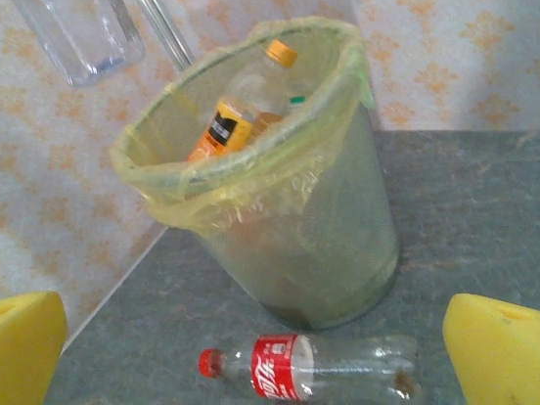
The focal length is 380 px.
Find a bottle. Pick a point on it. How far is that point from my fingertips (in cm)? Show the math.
Where the fingertips would meet: at (255, 310), depth: about 9.3 cm
Bottle: at (292, 366), depth: about 37.4 cm
Ahead = object depth - fingertip depth = 37.4 - 9.3 = 28.1 cm
Right of the fingertips: about 3.8 cm
Down from the fingertips: about 16.1 cm
Straight-line distance = sqrt(ahead^2 + right^2 + down^2) = sqrt(28.1^2 + 3.8^2 + 16.1^2) = 32.6 cm
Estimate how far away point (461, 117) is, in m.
0.59
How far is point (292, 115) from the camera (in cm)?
27.8
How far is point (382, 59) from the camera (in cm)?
59.6
